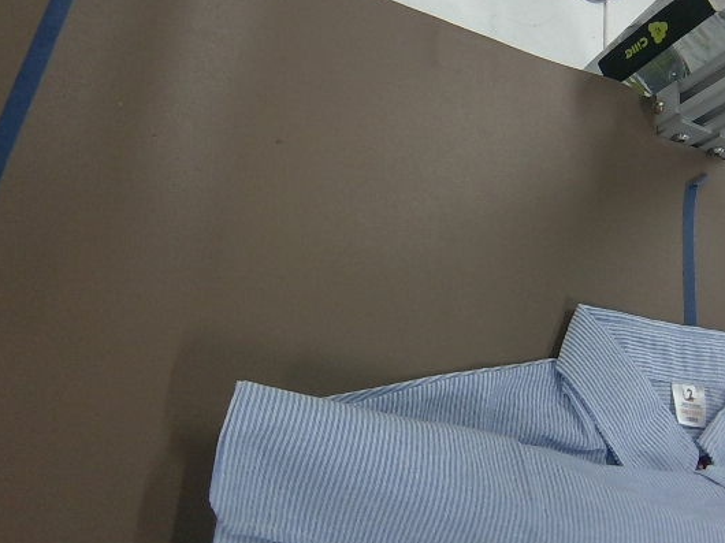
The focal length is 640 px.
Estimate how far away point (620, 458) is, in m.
0.347
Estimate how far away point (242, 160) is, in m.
0.326
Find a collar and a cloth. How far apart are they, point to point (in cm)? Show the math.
Collar: pixel (614, 350), depth ≈ 36.9 cm
Cloth: pixel (513, 460), depth ≈ 29.2 cm
Offset in the image plane ≈ 8.0 cm
Depth offset = 36.9 − 29.2 = 7.7 cm
Straight-line distance = √(offset in the image plane² + depth offset²) = √(8.0² + 7.7²) = 11.1 cm
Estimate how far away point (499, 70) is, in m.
0.408
